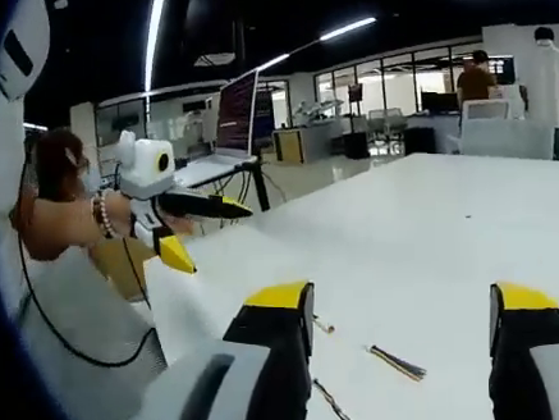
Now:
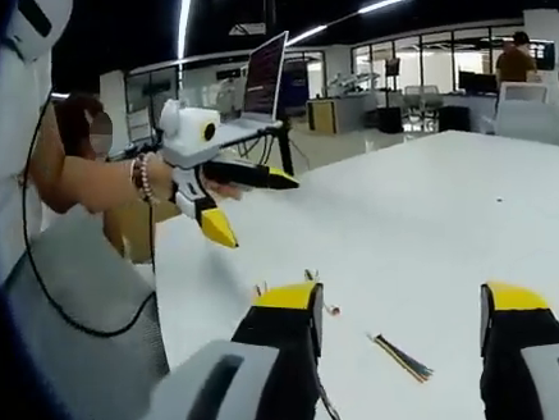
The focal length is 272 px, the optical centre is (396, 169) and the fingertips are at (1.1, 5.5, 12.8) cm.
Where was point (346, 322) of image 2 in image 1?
[341, 338]
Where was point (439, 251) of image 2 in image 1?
[418, 268]
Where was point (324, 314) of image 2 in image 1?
[318, 329]
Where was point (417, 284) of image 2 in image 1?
[402, 299]
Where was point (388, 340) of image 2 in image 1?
[382, 349]
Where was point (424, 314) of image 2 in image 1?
[411, 324]
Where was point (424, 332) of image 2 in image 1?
[413, 339]
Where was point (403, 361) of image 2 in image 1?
[398, 365]
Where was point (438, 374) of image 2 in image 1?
[431, 373]
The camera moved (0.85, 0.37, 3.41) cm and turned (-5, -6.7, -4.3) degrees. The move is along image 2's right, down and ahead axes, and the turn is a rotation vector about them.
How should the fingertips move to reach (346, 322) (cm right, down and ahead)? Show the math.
In image 1: (341, 338)
Lens distortion: too large to triangulate
Depth by eye ≈ 25.0 cm
Right of the camera ≈ -5.3 cm
Down from the camera ≈ 16.0 cm
From the fingertips = (right, down, depth) − fingertips = (-5.3, 16.0, 25.0) − (1.1, 5.5, 12.8) = (-6.4, 10.5, 12.2) cm
Between the fingers? no
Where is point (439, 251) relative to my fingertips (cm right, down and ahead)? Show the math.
In image 1: (418, 268)
Lens distortion: small
Corrected for the turn = (418, 268) rotated by (5, 6.7, 4.3) degrees = (443, 246)
Shift in y = 246 − 251 = -5 px, too small to triangulate
Depth by eye ≈ 37.0 cm
Right of the camera ≈ 6.1 cm
Down from the camera ≈ 11.6 cm
From the fingertips = (right, down, depth) − fingertips = (6.1, 11.6, 37.0) − (1.1, 5.5, 12.8) = (5.0, 6.1, 24.2) cm
Between the fingers? no
